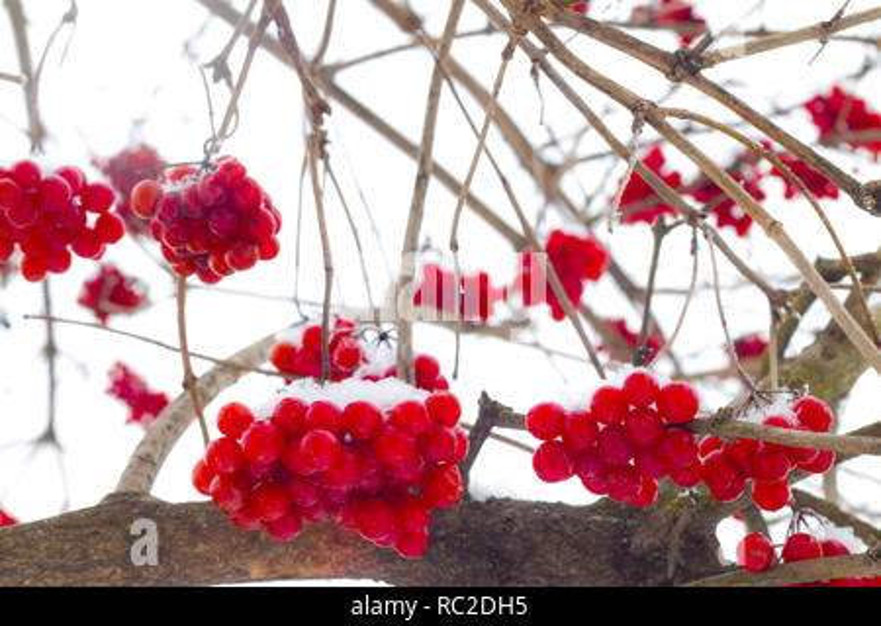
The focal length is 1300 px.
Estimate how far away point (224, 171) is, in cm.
34.9
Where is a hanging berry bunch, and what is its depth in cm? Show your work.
Position in the image: (339, 460)
Edge pixels: (194, 468), (464, 454)
Apparent size = sqrt((464 - 194)**2 + (468 - 454)**2) = 270 px
Real size ~ 6.7 cm
Distance = focal length * real size / apparent size = 1300 * 6.7 / 270 = 32.3 cm
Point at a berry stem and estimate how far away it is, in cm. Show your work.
Position in the image: (186, 360)
Edge pixels: (179, 276), (206, 447)
Apparent size = sqrt((206 - 179)**2 + (447 - 276)**2) = 173 px
Real size ~ 4.9 cm
Distance = focal length * real size / apparent size = 1300 * 4.9 / 173 = 36.8 cm
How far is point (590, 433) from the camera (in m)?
0.333
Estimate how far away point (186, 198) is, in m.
0.345
